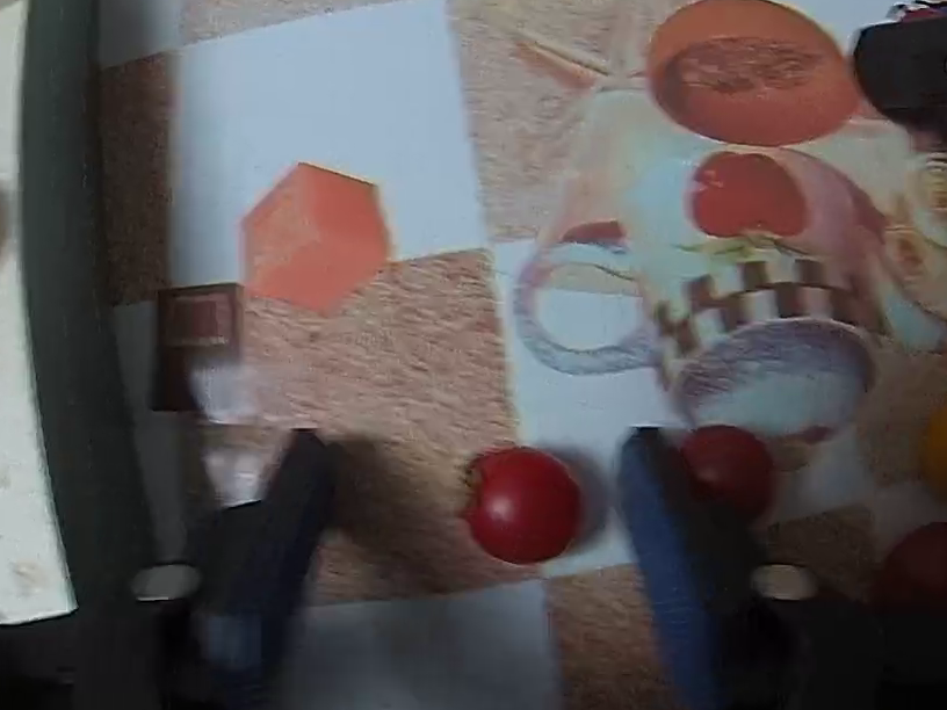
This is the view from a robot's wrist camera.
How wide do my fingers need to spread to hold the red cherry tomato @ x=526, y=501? That'd be about 1.8 centimetres.
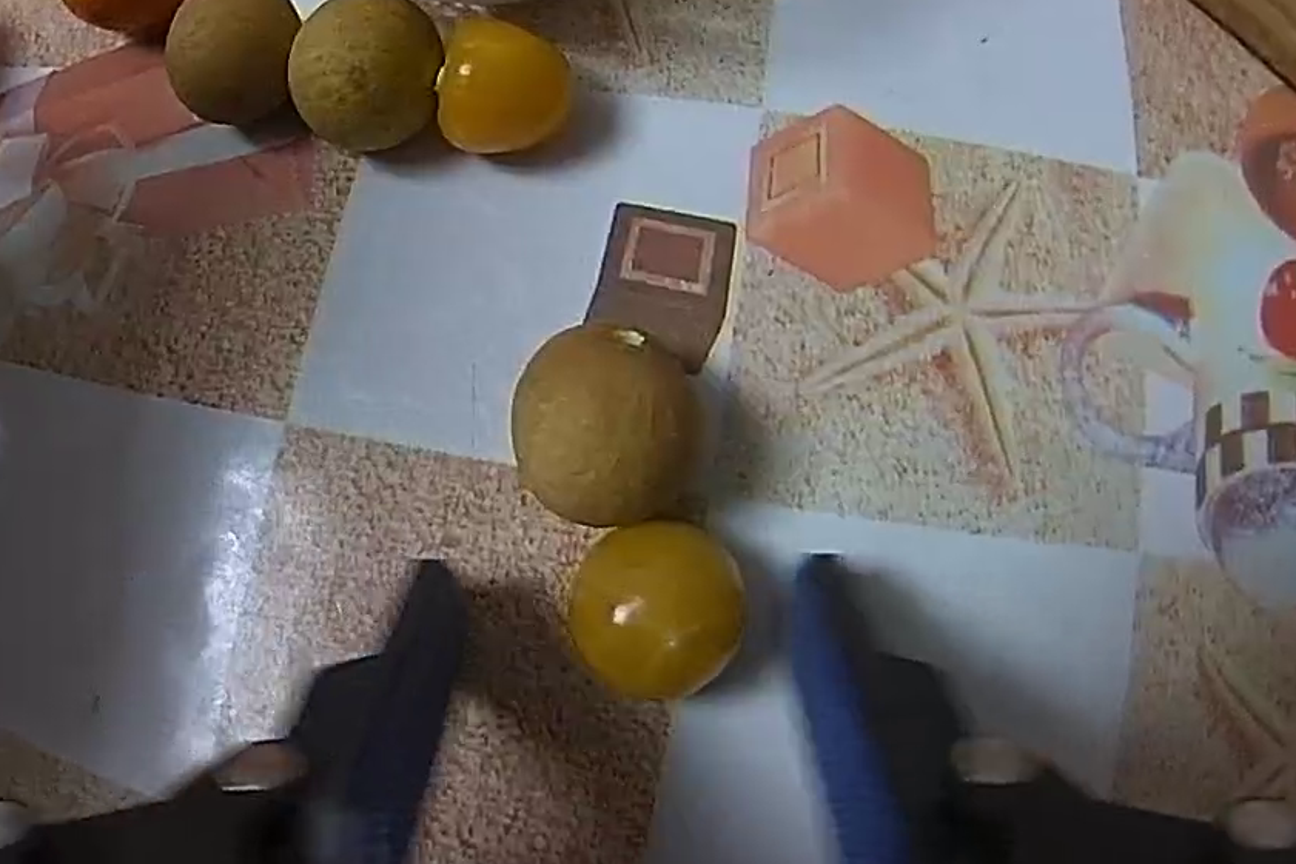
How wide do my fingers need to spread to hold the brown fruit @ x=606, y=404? That'd be about 2.3 centimetres.
